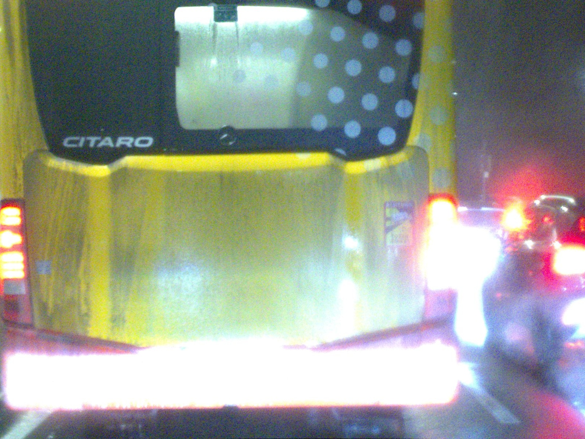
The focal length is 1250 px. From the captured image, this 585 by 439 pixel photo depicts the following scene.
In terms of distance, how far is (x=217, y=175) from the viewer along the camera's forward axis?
6.52m

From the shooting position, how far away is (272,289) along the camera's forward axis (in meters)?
6.53

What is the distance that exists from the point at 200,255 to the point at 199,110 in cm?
75

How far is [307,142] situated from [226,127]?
43cm

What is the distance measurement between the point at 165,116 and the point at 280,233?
0.85m

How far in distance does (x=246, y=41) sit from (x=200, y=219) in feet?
3.13

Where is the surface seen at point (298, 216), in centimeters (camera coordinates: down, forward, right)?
(-2, 652, 3)

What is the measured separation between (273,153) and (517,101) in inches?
1639

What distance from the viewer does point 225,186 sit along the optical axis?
6.51 m

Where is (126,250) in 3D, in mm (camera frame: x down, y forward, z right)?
(159, 6522, -862)

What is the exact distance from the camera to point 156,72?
654 centimetres

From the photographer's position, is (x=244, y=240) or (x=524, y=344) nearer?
(x=244, y=240)

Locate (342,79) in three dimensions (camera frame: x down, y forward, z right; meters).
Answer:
(-0.73, 6.55, 0.26)

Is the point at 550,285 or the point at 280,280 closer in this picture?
the point at 280,280

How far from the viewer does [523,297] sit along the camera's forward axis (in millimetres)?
10565

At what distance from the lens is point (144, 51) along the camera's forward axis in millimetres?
6468

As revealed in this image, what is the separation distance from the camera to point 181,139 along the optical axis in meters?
6.53

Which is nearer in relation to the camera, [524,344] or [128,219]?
[128,219]

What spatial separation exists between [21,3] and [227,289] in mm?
1827

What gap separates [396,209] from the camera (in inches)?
258

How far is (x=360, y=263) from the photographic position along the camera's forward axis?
21.6ft
